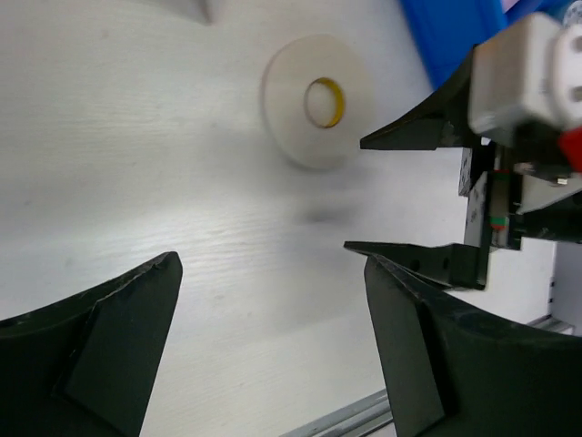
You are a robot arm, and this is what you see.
Of the point at (x=306, y=75) and the point at (x=461, y=240), the one sitting further away is the point at (x=461, y=240).
The point at (x=167, y=261) has a depth from the camera of 0.139 m.
The vector from the point at (x=188, y=26) to the point at (x=556, y=41) has a length of 0.219 m.
From where the picture was taken, the point at (x=188, y=26) is about 0.250 m away.
Seen from the camera, the point at (x=35, y=353) lies at a depth of 0.066 m.
